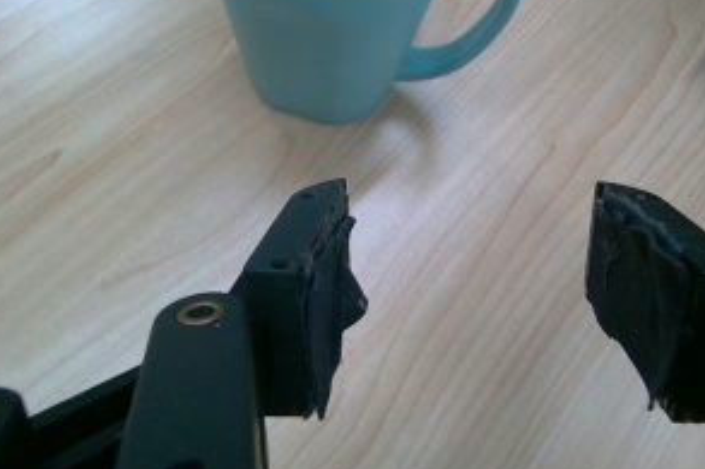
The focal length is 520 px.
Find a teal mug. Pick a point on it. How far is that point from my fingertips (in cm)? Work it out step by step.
Where the fingertips would meet: pixel (465, 223), depth ≈ 11.2 cm
Teal mug: pixel (323, 15), depth ≈ 17.5 cm
Forward = object depth - fingertip depth = 17.5 - 11.2 = 6.3 cm
Right of the fingertips ≈ -4.2 cm
Down from the fingertips ≈ -6.9 cm
Distance = √(forward² + right² + down²) = √(6.3² + (-4.2)² + (-6.9)²) = 10.2 cm
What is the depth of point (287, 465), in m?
0.189
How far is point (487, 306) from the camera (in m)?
0.227
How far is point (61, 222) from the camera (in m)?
0.204
